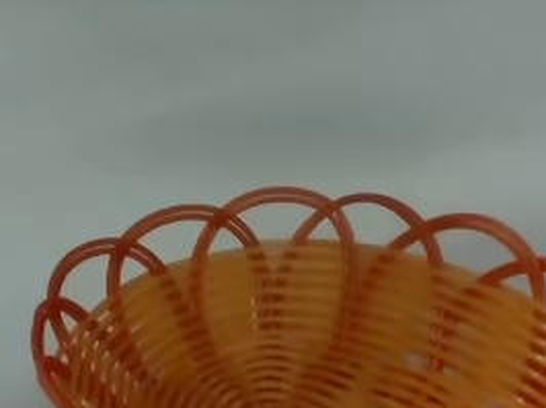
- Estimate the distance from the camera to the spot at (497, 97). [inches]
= 21.0
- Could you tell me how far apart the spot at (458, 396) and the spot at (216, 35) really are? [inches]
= 13.8
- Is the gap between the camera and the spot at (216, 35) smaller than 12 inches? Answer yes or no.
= No
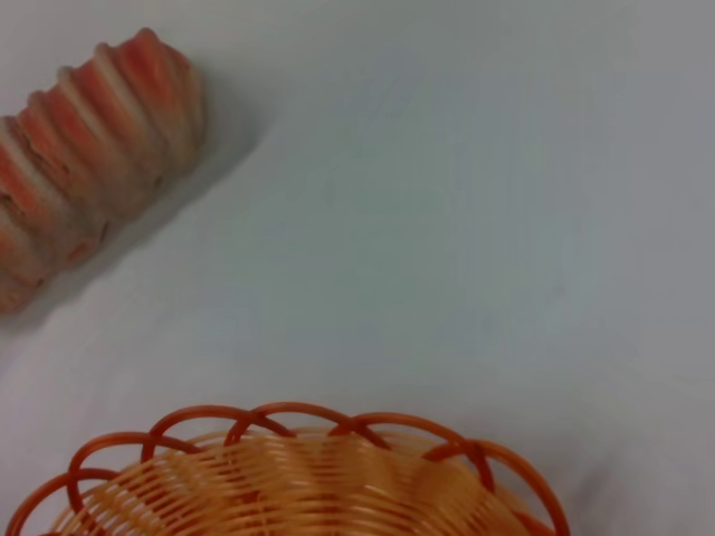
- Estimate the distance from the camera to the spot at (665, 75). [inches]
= 10.0
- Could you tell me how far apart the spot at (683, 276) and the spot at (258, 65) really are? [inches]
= 7.6
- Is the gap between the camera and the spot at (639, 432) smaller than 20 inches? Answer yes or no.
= Yes
